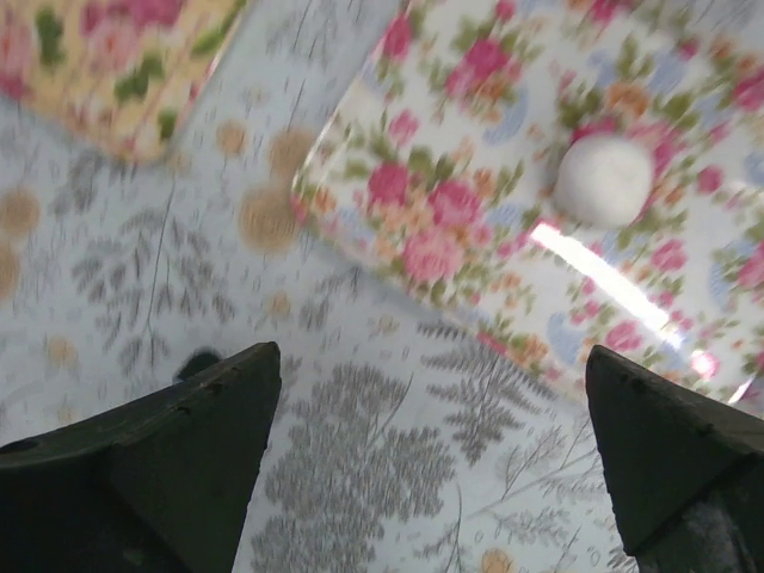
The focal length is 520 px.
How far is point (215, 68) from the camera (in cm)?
30.7
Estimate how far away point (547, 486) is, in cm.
30.5
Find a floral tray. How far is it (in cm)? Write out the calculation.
Position in the image: (702, 289)
Opposite edges: (497, 347), (695, 36)
Size in pixels = √((695 − 497)² + (347 − 36)²) = 369 px
True size ≈ 21.3 cm
Distance from the camera = focal length × true size / size in pixels = 520 × 21.3 / 369 = 30.0 cm
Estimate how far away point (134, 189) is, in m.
0.312
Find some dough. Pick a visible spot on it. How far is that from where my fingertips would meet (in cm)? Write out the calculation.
Where the fingertips would meet: pixel (428, 356), depth ≈ 14.9 cm
Dough: pixel (607, 166), depth ≈ 26.1 cm
Forward = object depth − fingertip depth = 26.1 − 14.9 = 11.2 cm
Right of the fingertips ≈ 8.9 cm
Down from the fingertips ≈ -8.3 cm
Straight-line distance = √(forward² + right² + down²) = √(11.2² + 8.9² + (-8.3)²) = 16.5 cm
